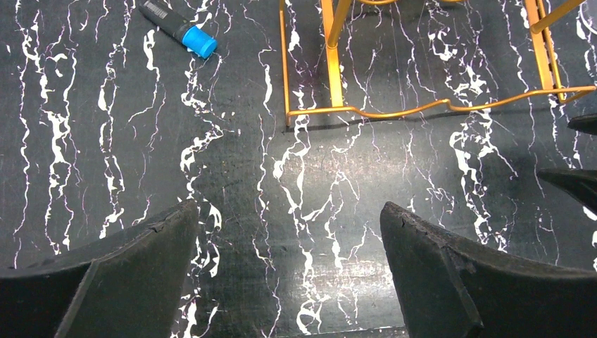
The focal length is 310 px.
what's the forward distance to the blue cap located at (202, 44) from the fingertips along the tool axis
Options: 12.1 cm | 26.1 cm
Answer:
26.1 cm
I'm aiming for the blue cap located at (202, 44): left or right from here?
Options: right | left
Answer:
left
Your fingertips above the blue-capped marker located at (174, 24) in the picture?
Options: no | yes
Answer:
no
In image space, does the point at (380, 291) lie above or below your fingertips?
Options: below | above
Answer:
below
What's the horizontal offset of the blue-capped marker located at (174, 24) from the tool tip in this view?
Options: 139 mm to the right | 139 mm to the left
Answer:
139 mm to the left
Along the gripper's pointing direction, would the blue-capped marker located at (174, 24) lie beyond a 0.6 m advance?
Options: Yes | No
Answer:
No
